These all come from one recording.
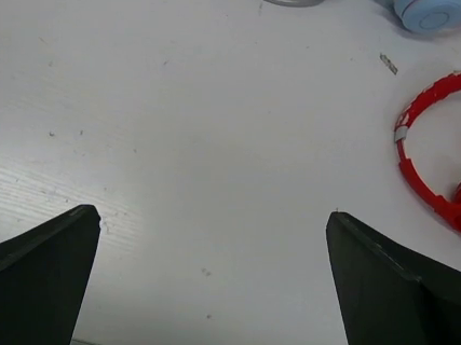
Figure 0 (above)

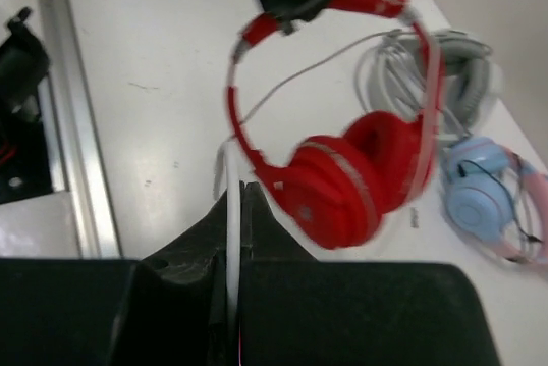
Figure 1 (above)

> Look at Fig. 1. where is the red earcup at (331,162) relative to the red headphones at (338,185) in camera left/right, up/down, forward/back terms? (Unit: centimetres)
left 0.4 cm; up 1.5 cm; forward 0.7 cm
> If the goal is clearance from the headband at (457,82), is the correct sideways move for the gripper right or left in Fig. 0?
left
